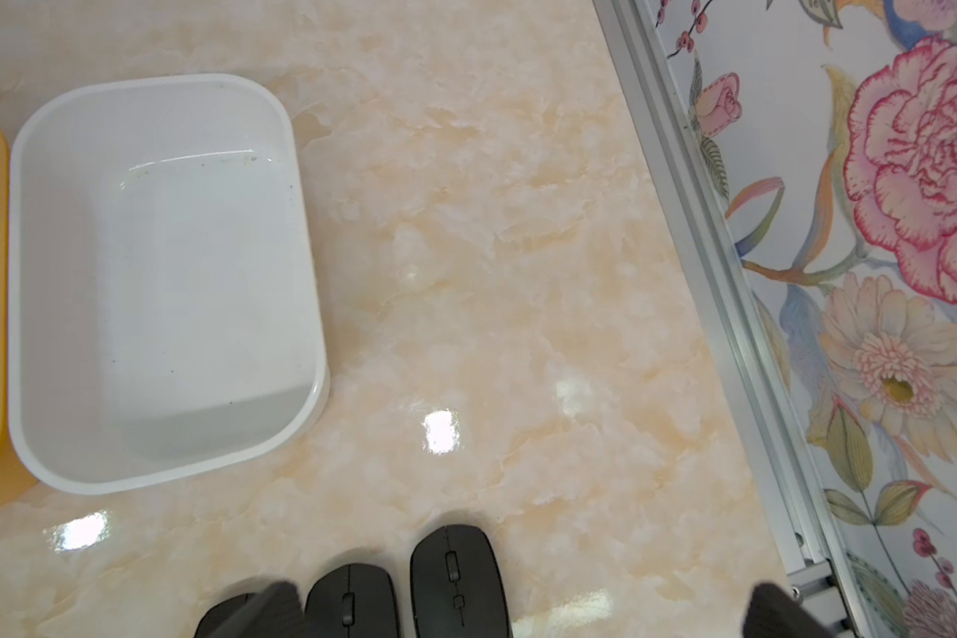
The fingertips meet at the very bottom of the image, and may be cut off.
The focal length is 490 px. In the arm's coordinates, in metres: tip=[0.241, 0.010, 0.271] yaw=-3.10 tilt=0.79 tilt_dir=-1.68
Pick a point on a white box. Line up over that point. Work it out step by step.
White box: pixel (158, 281)
Spot straight below the gripper: (474, 544)
Error right in the image ≈ -0.233 m
Error up in the image ≈ 0.165 m
Image right, in the arm's axes = (cos(yaw), sin(yaw)) = (cos(-3.10), sin(-3.10)) = (-0.999, -0.042)
Image up, in the arm's axes = (-sin(yaw), cos(yaw)) = (0.042, -0.999)
Move = error right × image right + error up × image up = -0.233 × (-0.999, -0.042) + 0.165 × (0.042, -0.999) = (0.240, -0.155) m
Target = tip + move = (0.241, 0.010) + (0.240, -0.155) = (0.481, -0.145) m
Distance to move = √(0.240² + (-0.155)²) = 0.286 m
Lined up before moving (within 0.02 m)? 0.286 ≥ 0.02, so no
